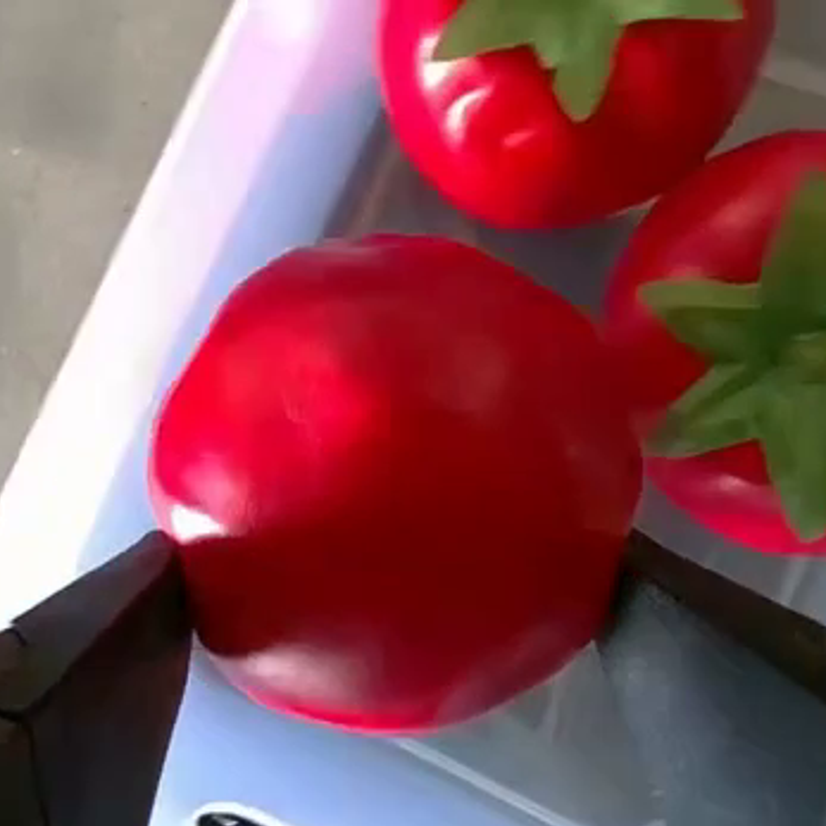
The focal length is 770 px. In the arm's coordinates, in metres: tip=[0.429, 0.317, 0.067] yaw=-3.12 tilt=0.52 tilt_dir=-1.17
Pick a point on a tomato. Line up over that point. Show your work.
Tomato: pixel (393, 477)
Going straight down, the gripper lands at: (399, 569)
Gap right in the picture ≈ 0.003 m
Gap up in the picture ≈ 0.011 m
Picture right, in the arm's axes = (cos(yaw), sin(yaw)) = (cos(-3.12), sin(-3.12)) = (-1.000, -0.022)
Picture up, in the arm's axes = (-sin(yaw), cos(yaw)) = (0.022, -1.000)
Move = gap right × picture right + gap up × picture up = 0.003 × (-1.000, -0.022) + 0.011 × (0.022, -1.000) = (-0.003, -0.011) m
New position = tip + move = (0.429, 0.317) + (-0.003, -0.011) = (0.426, 0.306) m
Length of the move = √((-0.003)² + (-0.011)²) = 0.011 m
Already lined up (within 0.02 m)? 0.011 < 0.02, so yes
